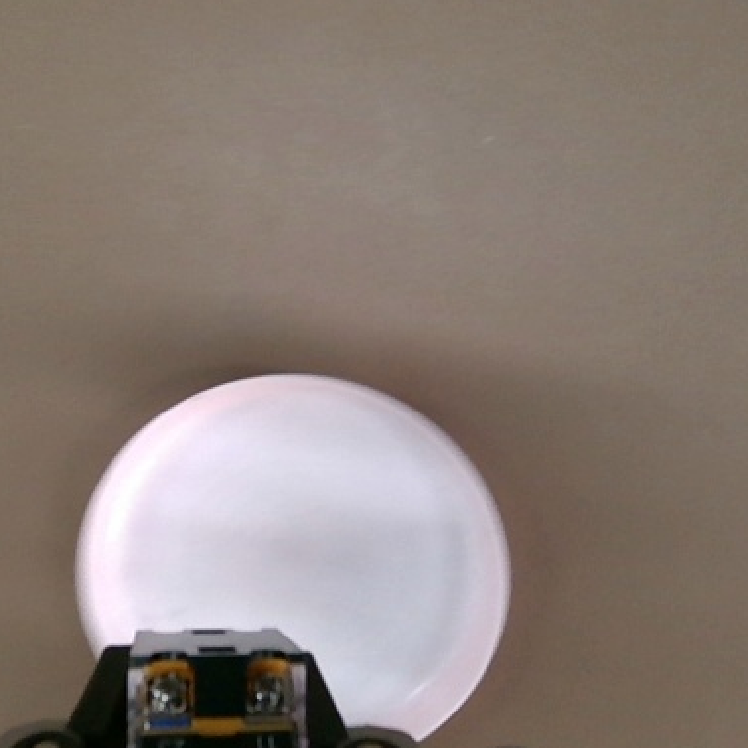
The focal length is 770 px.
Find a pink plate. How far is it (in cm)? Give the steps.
Position in the image: (302, 533)
Opposite edges: (99, 483), (508, 597)
Size in the image = √((508 - 99)² + (597 - 483)²) = 425 px
Actual size ≈ 18.2 cm
Depth = focal length · actual size / size in the image = 770 · 18.2 / 425 = 33.0 cm
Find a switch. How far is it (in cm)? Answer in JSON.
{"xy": [216, 741], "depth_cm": 11.9}
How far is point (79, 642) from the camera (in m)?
0.368
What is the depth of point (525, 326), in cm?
31.7
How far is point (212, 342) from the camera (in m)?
0.334
